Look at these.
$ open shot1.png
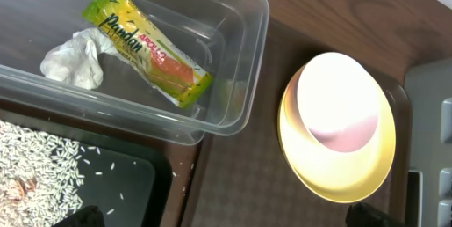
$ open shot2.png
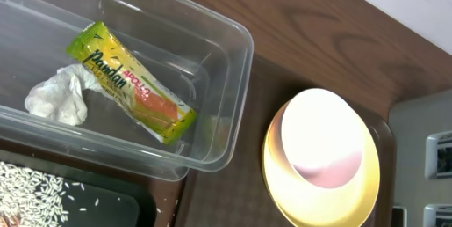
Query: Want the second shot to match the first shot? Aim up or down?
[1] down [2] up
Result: 1
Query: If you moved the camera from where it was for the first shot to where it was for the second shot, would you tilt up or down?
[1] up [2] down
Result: 1
